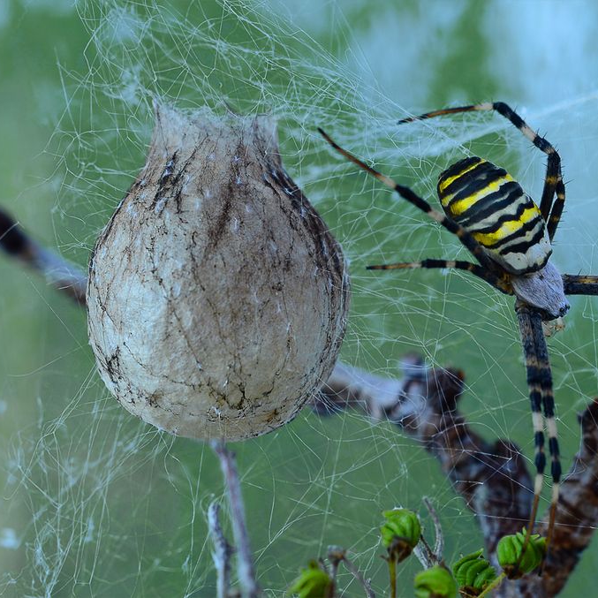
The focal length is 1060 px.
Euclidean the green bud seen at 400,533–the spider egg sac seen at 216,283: 0.8 inches
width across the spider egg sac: 0.7 inches
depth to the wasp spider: 3.7 inches
